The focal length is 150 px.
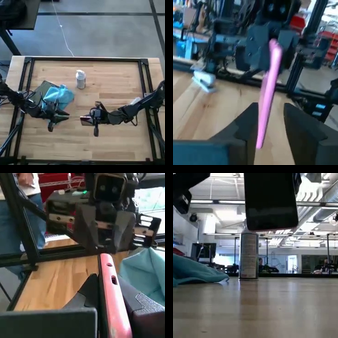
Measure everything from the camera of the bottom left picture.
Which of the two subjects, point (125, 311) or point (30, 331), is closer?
point (30, 331)

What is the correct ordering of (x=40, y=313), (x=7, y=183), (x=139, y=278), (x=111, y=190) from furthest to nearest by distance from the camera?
(x=7, y=183) > (x=139, y=278) > (x=111, y=190) > (x=40, y=313)

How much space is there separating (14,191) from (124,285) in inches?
18.27

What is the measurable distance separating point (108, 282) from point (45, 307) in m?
0.332

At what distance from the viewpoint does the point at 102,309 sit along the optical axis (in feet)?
0.214

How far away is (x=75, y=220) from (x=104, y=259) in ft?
0.414

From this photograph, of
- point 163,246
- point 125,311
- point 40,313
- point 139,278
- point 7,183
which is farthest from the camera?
point 163,246

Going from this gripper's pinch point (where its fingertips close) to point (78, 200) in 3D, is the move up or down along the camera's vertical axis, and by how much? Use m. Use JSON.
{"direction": "up", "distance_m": 0.100}

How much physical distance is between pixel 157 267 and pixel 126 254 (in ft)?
0.612

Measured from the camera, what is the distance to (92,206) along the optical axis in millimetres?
214

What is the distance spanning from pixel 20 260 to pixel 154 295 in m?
0.464

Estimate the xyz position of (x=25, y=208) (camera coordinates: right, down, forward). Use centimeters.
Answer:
(-17.9, -14.9, 48.3)

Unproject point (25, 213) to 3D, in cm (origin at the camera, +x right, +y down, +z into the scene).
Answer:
(-17.8, -13.3, 48.3)

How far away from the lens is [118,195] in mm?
218

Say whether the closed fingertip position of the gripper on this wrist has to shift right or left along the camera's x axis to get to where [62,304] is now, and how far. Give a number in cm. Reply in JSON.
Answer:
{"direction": "left", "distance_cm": 6.7}

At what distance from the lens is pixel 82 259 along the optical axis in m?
0.541

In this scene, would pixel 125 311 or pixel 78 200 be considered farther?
pixel 78 200

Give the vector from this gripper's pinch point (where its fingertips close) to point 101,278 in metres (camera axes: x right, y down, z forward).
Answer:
(-0.008, -0.006, -0.024)

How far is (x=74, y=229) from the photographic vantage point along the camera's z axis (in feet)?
0.709

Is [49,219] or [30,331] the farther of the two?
[49,219]

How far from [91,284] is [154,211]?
12.313 ft

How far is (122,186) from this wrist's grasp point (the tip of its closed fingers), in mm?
163

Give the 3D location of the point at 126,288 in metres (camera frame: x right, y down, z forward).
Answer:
(0.024, 0.018, 0.079)

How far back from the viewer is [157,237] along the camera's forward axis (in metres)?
0.575

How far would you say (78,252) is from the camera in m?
0.557

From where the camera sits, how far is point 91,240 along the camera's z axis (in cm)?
17.3

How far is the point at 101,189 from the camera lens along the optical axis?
21.9 centimetres
